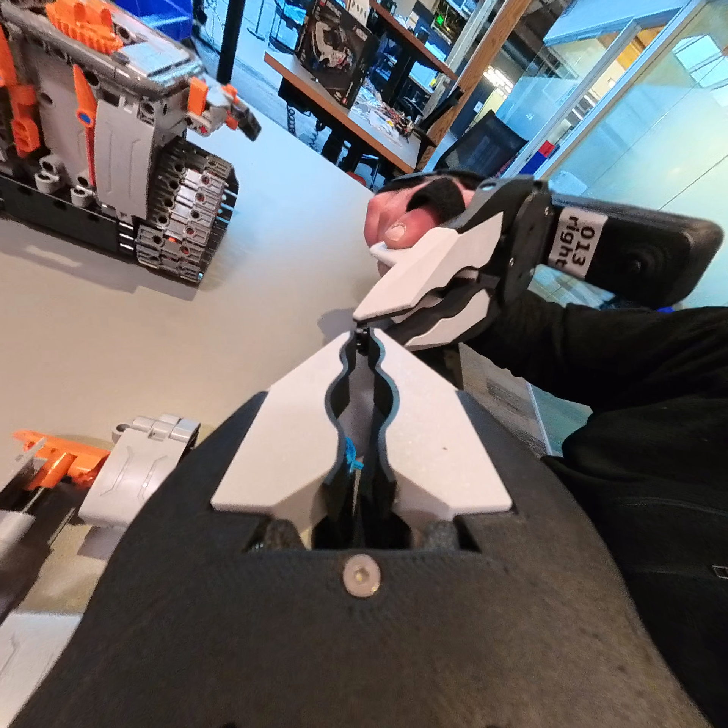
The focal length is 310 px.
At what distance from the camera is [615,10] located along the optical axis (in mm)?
3511

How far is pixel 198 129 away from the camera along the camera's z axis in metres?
0.190

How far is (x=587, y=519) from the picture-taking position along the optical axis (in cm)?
6.1

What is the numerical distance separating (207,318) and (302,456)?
0.194 meters

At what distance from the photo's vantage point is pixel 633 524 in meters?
0.244

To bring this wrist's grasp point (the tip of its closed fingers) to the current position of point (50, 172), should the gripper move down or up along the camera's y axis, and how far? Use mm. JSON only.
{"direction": "up", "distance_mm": 96}

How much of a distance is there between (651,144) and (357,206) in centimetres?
369.9

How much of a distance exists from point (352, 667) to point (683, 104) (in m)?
4.253

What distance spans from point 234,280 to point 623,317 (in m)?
0.425

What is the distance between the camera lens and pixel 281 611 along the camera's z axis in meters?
0.045

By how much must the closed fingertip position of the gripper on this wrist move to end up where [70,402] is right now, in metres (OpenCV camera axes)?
(-0.150, 0.035, 0.004)

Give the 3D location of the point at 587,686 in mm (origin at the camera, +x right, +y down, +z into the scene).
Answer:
(28, 41, 39)

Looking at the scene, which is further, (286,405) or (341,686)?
(286,405)

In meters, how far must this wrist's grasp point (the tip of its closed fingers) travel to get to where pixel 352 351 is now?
0.033

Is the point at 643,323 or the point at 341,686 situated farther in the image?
the point at 643,323

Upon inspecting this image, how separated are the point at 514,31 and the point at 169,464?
7615mm

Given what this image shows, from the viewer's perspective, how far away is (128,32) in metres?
0.174

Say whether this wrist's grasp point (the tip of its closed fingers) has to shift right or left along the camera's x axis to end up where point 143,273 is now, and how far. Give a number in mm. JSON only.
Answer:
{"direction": "left", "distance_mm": 161}

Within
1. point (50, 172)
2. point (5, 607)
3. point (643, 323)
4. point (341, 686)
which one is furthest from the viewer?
point (643, 323)

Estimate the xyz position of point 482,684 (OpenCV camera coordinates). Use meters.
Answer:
(0.015, 0.041, 0.039)

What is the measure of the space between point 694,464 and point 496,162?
7.251ft

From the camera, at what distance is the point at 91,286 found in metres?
0.197

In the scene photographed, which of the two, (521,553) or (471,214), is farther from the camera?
(471,214)

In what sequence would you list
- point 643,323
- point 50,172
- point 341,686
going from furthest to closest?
point 643,323 → point 50,172 → point 341,686

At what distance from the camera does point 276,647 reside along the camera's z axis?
0.042m

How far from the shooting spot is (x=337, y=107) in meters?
1.323

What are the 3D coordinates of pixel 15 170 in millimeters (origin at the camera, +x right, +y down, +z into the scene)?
(-194, -108, 170)
